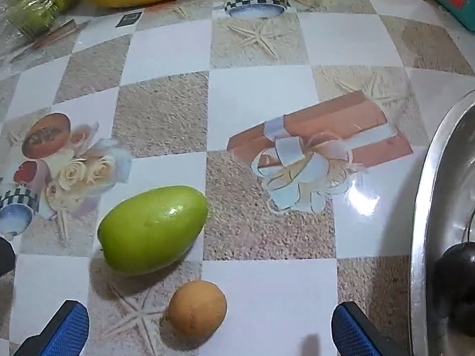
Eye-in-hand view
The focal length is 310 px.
If this photo were flipped upside down, would the green oval fruit at x=154, y=231 appear below the small brown round fruit at x=196, y=314? Answer in JSON. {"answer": "yes"}
Should a person facing the camera turn left to look at the steel bowl at x=461, y=153? Answer in JSON. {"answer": "yes"}
Compared with panning left, does panning the camera right carry more or less chance of the green oval fruit at x=154, y=231 blocking the middle of the view? Answer in JSON. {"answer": "less"}
If the items were numbered upward starting from the bottom of the picture, which of the small brown round fruit at x=196, y=314 or the green oval fruit at x=154, y=231 gets the smaller number? Answer in JSON. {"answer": "the small brown round fruit"}
